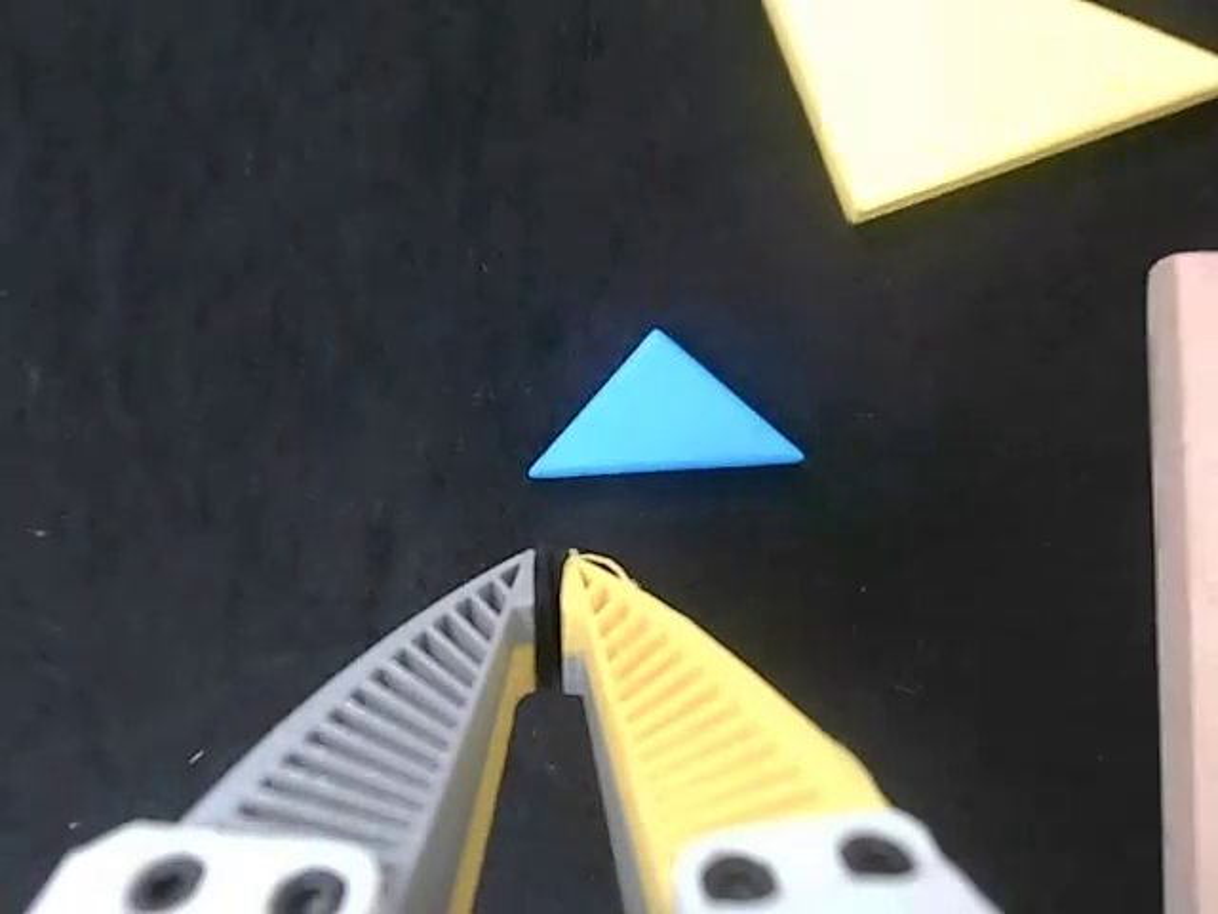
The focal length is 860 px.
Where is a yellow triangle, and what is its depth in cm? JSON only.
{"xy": [971, 86], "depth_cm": 15.6}
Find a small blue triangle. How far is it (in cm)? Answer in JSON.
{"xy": [667, 417], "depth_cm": 15.1}
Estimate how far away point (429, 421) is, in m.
0.164
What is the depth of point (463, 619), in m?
0.113
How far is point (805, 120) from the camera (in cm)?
16.1
